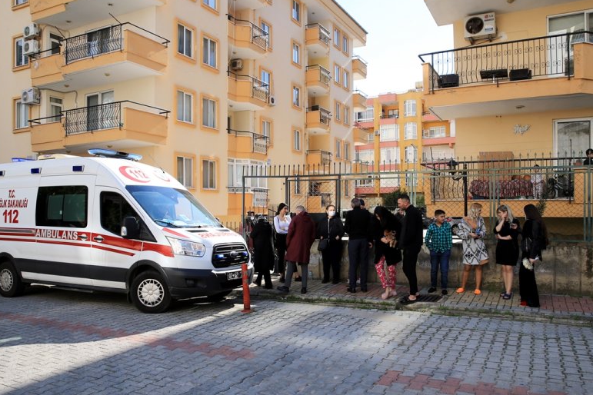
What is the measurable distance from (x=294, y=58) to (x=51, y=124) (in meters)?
17.4

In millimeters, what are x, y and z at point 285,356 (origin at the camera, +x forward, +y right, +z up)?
(6190, -136, -2053)

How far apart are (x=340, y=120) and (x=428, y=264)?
30750 millimetres

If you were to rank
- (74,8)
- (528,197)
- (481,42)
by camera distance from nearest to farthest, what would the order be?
(528,197) → (481,42) → (74,8)

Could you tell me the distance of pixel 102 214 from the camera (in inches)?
371

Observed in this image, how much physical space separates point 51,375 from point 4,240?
6548 mm

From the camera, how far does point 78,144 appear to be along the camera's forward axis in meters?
22.3

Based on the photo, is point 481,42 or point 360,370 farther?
point 481,42

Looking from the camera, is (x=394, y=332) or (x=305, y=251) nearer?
(x=394, y=332)

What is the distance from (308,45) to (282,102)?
5.82m

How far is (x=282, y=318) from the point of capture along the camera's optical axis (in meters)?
8.50

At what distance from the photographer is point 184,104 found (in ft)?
77.7

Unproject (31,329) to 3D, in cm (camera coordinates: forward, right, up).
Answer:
(782, -422, -211)

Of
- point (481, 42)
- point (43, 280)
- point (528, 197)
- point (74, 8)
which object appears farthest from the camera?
point (74, 8)

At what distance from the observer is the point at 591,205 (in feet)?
34.7

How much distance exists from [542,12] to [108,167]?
44.7 ft

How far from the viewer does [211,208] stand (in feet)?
80.6

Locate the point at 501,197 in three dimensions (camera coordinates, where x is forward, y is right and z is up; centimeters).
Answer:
(1302, 558, 1)

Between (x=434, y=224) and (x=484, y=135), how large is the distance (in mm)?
6905

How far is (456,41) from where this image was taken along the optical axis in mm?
16435

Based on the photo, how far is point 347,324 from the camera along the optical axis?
26.2 ft

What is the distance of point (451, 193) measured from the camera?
1342 centimetres

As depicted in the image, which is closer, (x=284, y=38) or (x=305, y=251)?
(x=305, y=251)
